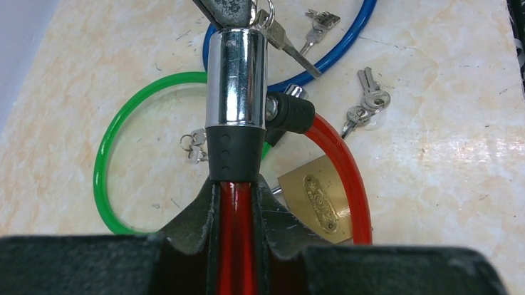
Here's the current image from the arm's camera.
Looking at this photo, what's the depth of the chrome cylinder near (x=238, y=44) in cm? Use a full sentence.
The z-distance from the camera to the chrome cylinder near (x=238, y=44) is 11.9 centimeters.
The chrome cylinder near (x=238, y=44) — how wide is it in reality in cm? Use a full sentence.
The real width of the chrome cylinder near (x=238, y=44) is roughly 2.3 centimeters.
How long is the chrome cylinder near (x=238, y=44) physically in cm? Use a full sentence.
Physically, the chrome cylinder near (x=238, y=44) is about 3.9 centimeters in length.
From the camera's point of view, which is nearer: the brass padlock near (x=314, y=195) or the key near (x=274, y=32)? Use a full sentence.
Of the brass padlock near (x=314, y=195) and the key near (x=274, y=32), nearest the camera position is the key.
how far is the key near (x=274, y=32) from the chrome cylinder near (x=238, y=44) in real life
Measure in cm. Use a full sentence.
A straight line from the chrome cylinder near (x=238, y=44) to the key near (x=274, y=32) would be 3.3 centimeters long.
